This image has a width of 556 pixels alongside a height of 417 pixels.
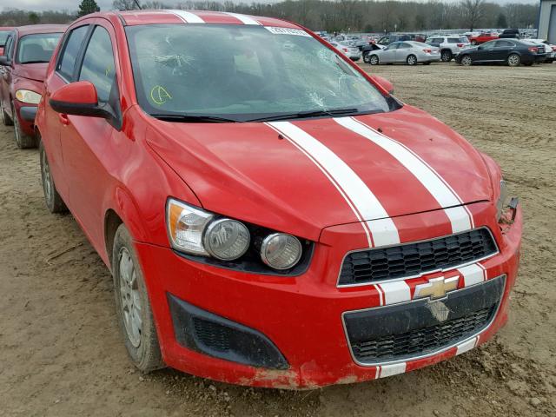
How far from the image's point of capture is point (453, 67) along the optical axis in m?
25.2

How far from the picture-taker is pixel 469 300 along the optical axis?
2.22 meters

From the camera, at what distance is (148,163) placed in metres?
2.38

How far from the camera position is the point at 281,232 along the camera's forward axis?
2.04 m

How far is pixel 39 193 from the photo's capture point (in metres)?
5.61

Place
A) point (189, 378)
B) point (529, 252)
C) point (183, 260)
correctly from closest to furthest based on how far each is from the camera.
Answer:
point (183, 260) → point (189, 378) → point (529, 252)

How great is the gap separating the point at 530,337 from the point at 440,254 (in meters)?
1.18

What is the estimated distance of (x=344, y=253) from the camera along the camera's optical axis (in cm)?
203

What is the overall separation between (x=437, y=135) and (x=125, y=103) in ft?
5.21

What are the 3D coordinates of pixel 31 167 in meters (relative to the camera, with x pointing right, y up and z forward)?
(-2.91, 0.49, 6.63)

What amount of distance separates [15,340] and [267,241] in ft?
5.60

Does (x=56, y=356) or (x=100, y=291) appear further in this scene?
(x=100, y=291)

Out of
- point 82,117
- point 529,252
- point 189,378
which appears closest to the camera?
point 189,378

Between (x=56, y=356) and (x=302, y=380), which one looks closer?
(x=302, y=380)

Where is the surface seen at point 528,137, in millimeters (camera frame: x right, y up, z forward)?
(3713, 1049, 8312)

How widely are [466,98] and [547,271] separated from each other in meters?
9.83

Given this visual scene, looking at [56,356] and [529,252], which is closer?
[56,356]

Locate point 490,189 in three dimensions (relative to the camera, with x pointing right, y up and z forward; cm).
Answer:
(94, 8, 248)

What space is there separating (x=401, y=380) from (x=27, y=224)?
345 cm

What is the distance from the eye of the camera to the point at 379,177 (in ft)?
7.54

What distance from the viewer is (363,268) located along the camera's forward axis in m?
2.06

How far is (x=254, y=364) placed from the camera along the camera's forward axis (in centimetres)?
211

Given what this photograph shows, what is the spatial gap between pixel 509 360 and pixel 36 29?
838cm
